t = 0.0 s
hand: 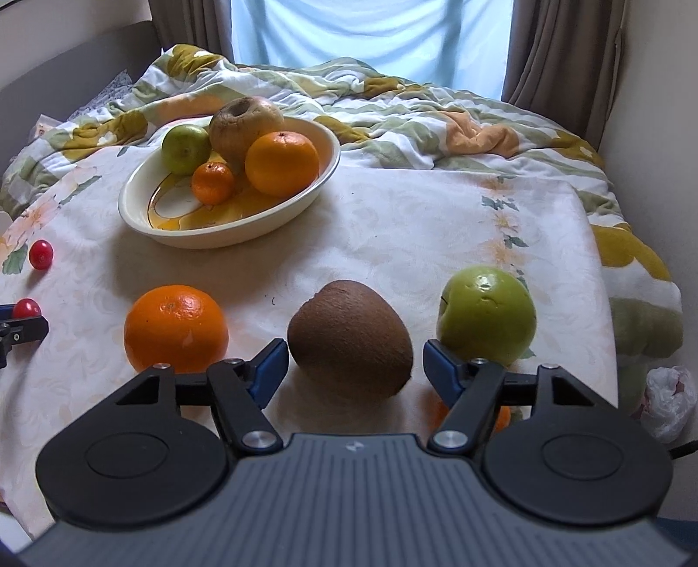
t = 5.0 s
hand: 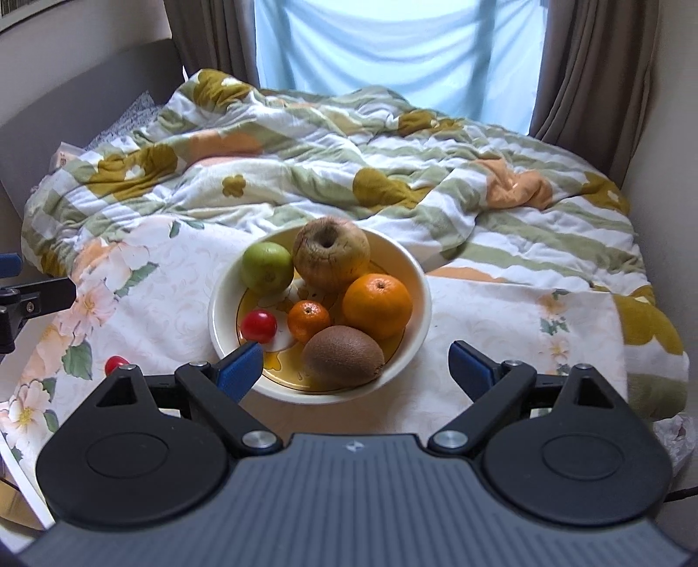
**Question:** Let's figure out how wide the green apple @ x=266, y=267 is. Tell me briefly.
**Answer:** The breadth of the green apple @ x=266, y=267 is about 0.054 m.

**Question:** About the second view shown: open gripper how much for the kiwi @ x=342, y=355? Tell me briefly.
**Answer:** To fit around the kiwi @ x=342, y=355, the fingers should spread 0.062 m.

